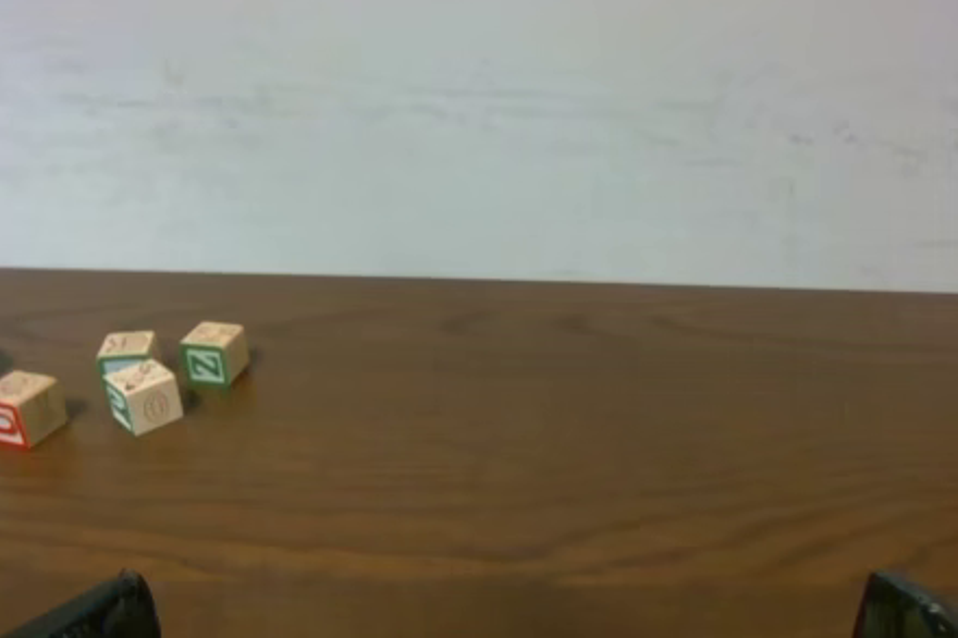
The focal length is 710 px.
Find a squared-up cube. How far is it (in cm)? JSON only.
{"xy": [18, 403], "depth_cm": 37.6}
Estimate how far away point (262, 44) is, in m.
0.510
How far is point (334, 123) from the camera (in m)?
0.542
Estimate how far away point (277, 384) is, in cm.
46.0
